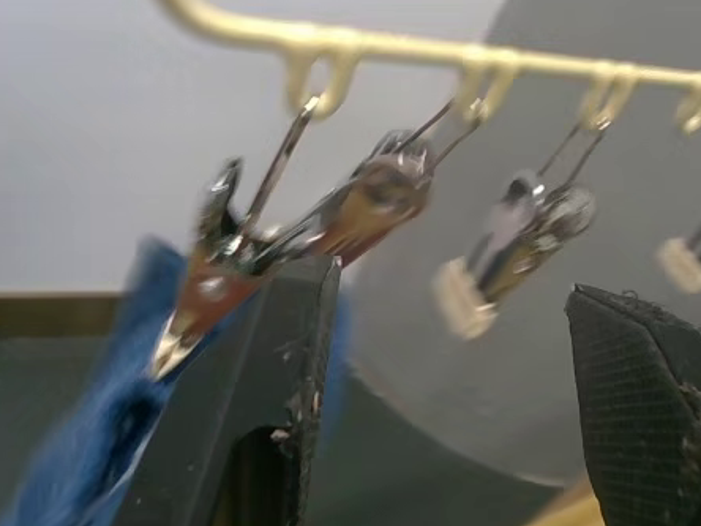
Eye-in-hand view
Question: Tell me if the surface at column 326, row 108 is beyond 7.8 centimeters from the camera. Yes or no?
Answer: yes

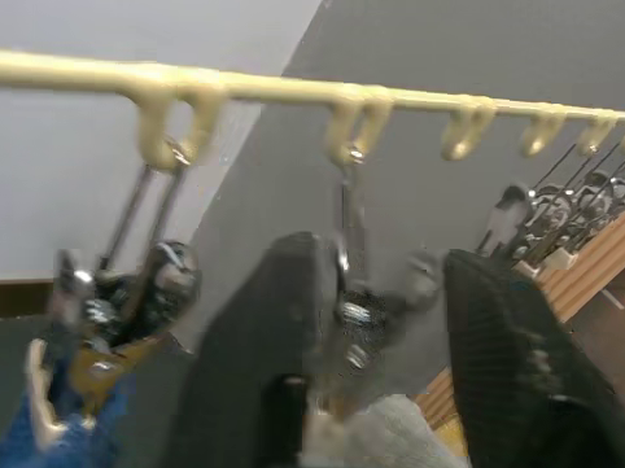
Question: Tell me if the surface at column 204, row 407 is beyond 10 centimeters from the camera. Yes or no?
Answer: no

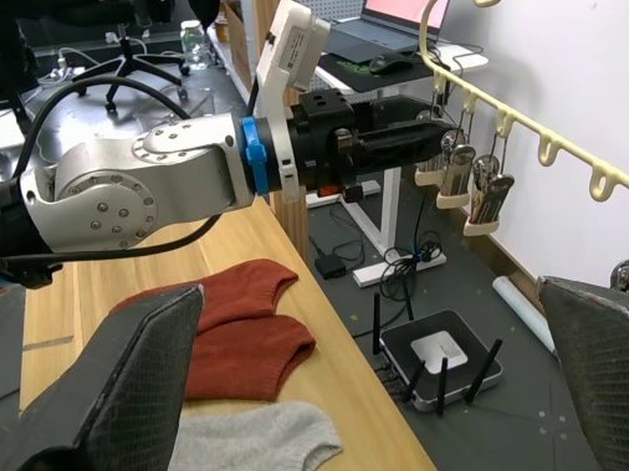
Question: Tell me if the surface at column 419, row 448 is beyond 80 centimeters from the camera. Yes or no?
Answer: no

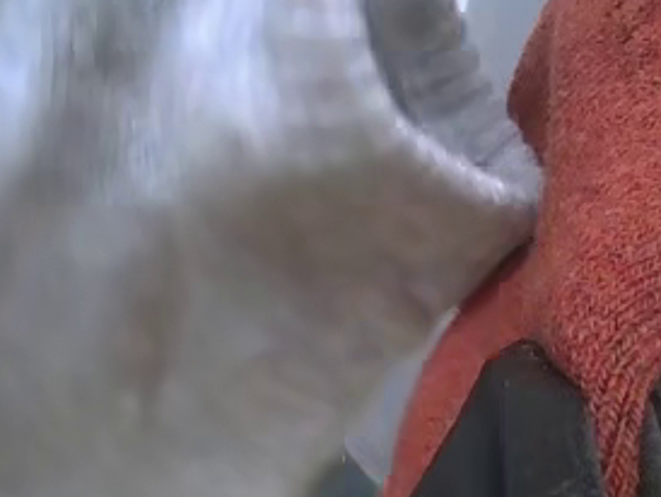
Question: Tell me if the surface at column 353, row 290 is beyond 7 centimeters from the camera. Yes or no?
Answer: yes

